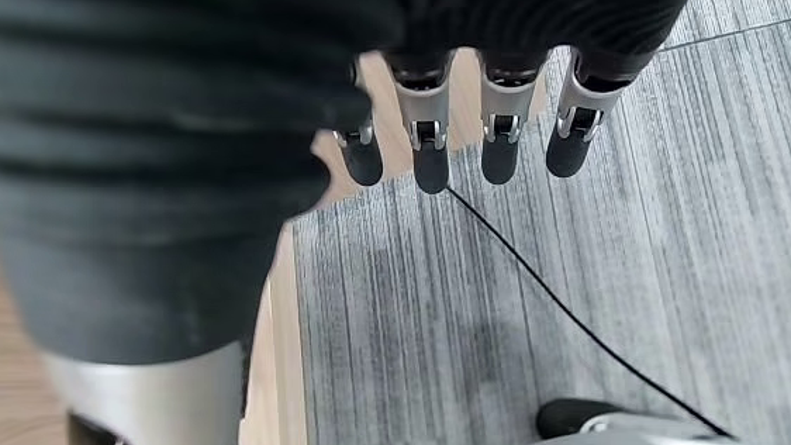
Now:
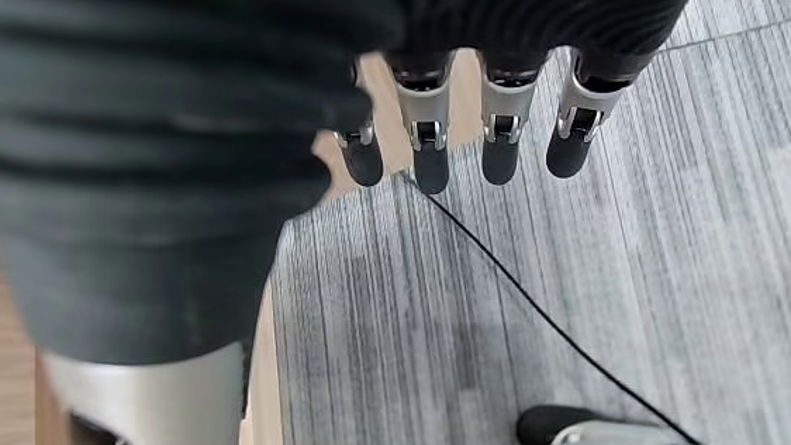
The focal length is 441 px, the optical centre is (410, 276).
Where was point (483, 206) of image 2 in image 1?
[505, 199]
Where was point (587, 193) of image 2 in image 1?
[611, 186]
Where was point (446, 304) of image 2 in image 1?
[468, 297]
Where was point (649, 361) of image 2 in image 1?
[673, 355]
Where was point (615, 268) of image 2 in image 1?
[639, 262]
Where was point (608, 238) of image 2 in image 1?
[632, 232]
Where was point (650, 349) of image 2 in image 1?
[674, 344]
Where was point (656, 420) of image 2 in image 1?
[681, 414]
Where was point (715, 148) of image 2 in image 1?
[744, 141]
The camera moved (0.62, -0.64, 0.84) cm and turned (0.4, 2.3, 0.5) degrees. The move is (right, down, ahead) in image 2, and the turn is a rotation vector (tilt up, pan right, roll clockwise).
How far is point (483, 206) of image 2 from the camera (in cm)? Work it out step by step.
Match in image 1: (505, 199)
Lens distortion: small
Without the rotation = (505, 199) rotated by (-0.4, -2.3, -0.5) degrees = (486, 202)
Shift in y = 202 - 206 = -4 px, too small to triangulate
Depth by eye ≈ 64.3 cm
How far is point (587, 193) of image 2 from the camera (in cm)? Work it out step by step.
Match in image 1: (611, 186)
Lens distortion: small
Without the rotation = (611, 186) rotated by (-0.4, -2.3, -0.5) degrees = (589, 189)
Shift in y = 189 - 193 = -4 px, too small to triangulate
Depth by eye ≈ 61.2 cm
